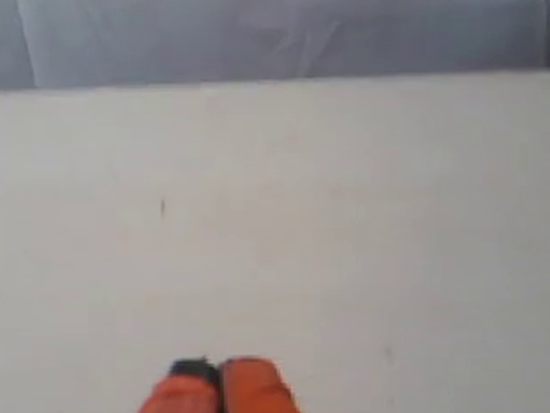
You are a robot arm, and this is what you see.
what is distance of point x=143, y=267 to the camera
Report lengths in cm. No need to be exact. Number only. 48
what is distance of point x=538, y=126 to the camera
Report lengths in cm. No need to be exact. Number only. 61
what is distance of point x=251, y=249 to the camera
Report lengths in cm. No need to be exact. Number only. 49
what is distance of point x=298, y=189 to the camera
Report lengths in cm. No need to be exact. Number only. 55
